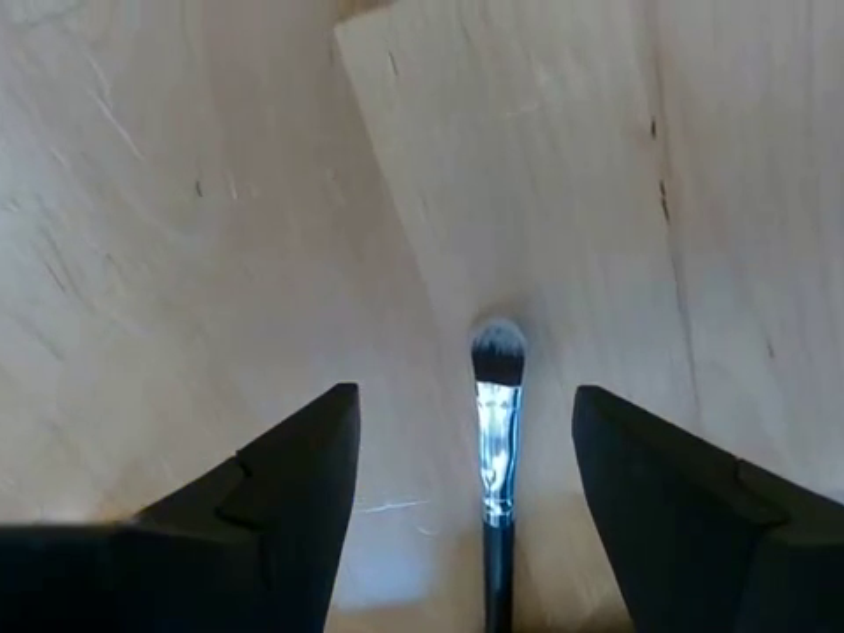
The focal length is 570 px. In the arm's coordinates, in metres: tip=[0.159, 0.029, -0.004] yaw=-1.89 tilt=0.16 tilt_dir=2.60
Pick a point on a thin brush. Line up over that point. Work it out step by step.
Thin brush: at (498, 341)
Where the gripper would land: (471, 377)
Error right in the image: about 0.005 m
Error up in the image: about 0.008 m
Image right, in the arm's axes = (cos(yaw), sin(yaw)) = (cos(-1.89), sin(-1.89)) = (-0.314, -0.949)
Image up, in the arm's axes = (-sin(yaw), cos(yaw)) = (0.949, -0.314)
Move = error right * image right + error up * image up = 0.005 * (-0.314, -0.949) + 0.008 * (0.949, -0.314) = (0.006, -0.007) m
Goal = tip + move = (0.159, 0.029) + (0.006, -0.007) = (0.165, 0.022) m
Length of the move = sqrt(0.006^2 + (-0.007)^2) = 0.009 m
Lined up before moving (within 0.02 m)? 0.009 < 0.02, so yes
